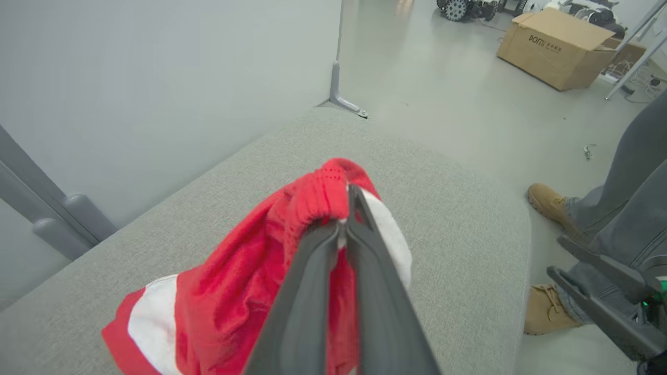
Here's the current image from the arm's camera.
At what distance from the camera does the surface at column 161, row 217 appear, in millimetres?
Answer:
346 millimetres.
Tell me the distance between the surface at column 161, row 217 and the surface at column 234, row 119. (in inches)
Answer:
19.7 inches.
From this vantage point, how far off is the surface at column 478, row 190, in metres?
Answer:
0.448 metres.
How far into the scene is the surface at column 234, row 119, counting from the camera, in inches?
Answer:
30.7 inches.
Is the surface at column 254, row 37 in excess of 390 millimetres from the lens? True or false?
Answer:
True.
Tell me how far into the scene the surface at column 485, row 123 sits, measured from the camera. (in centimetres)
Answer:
134.8 centimetres.
